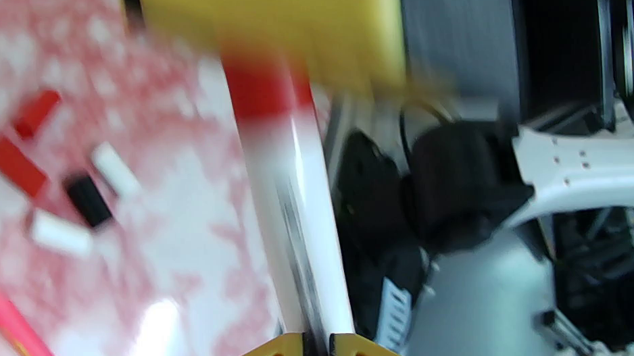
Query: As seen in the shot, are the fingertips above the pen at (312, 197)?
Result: No.
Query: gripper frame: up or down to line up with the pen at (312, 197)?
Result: Up.
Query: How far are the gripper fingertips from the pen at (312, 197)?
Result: 3.4 cm.
